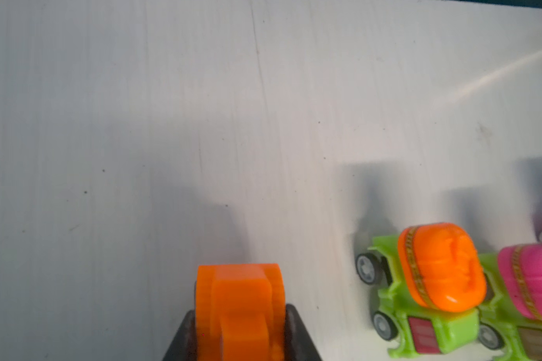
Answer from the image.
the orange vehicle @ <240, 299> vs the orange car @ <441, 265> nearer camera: the orange vehicle
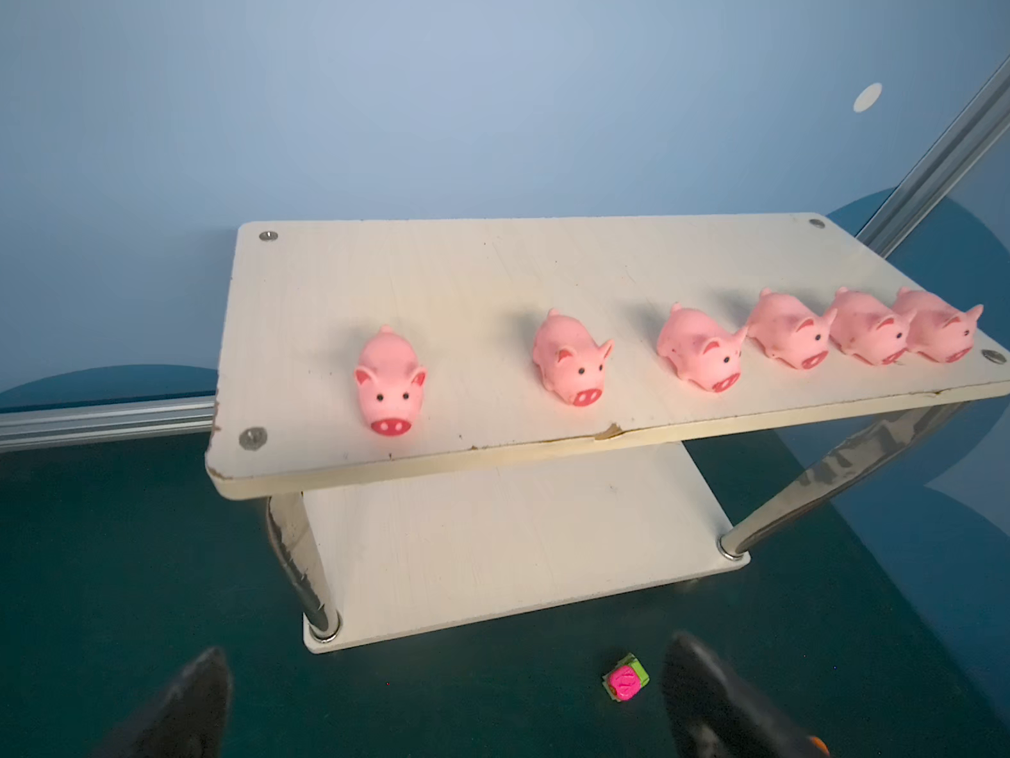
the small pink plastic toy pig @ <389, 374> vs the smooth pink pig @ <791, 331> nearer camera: the small pink plastic toy pig
